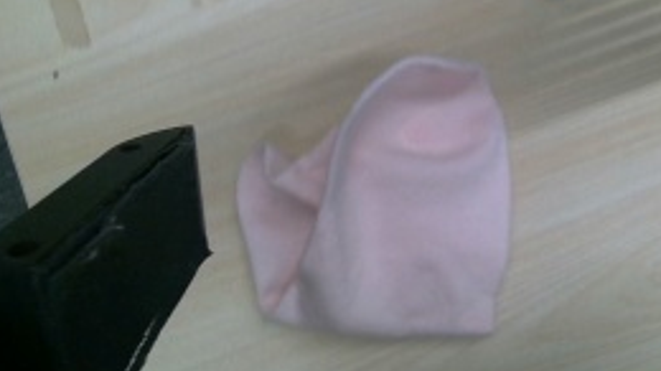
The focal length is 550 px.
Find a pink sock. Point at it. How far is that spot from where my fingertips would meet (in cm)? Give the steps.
Where the fingertips would meet: pixel (462, 151), depth ≈ 11.2 cm
Pink sock: pixel (387, 202), depth ≈ 18.8 cm
Forward = object depth − fingertip depth = 18.8 − 11.2 = 7.6 cm
Right of the fingertips ≈ -1.8 cm
Down from the fingertips ≈ 2.2 cm
Distance = √(forward² + right² + down²) = √(7.6² + (-1.8)² + 2.2²) = 8.1 cm
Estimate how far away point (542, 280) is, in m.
0.213
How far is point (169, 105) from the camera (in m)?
0.200
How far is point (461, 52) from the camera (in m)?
0.216
